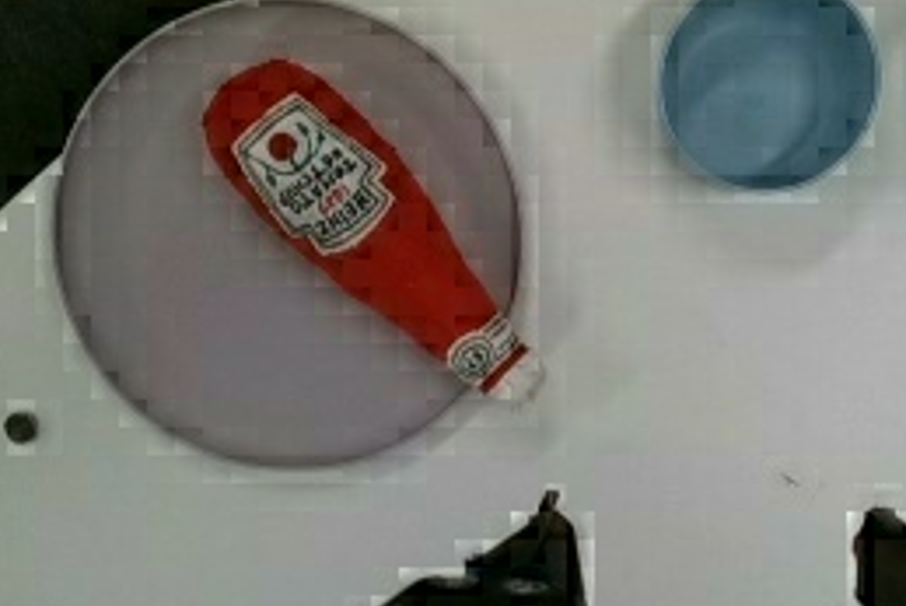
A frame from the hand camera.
The physical length of the ketchup comes to roughly two hundred twenty-one millimetres.
The true width of the ketchup is sixty-four millimetres.
The distance between the lens and the lilac-grey plate is five hundred seventy-five millimetres.
